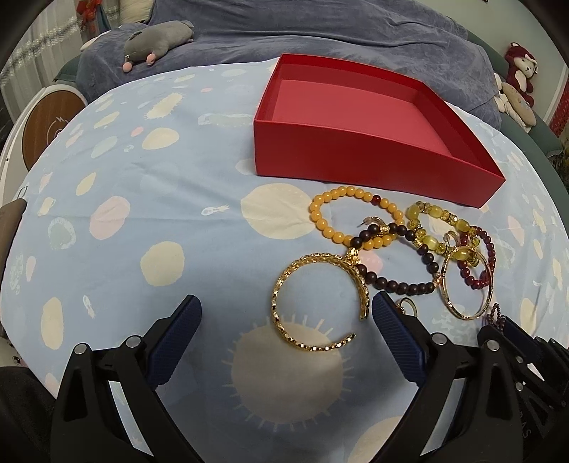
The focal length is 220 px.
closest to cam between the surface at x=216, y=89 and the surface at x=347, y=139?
The surface at x=347, y=139
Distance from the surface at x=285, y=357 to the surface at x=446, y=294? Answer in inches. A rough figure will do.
5 in
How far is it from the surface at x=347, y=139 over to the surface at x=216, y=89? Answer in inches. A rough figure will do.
10 in
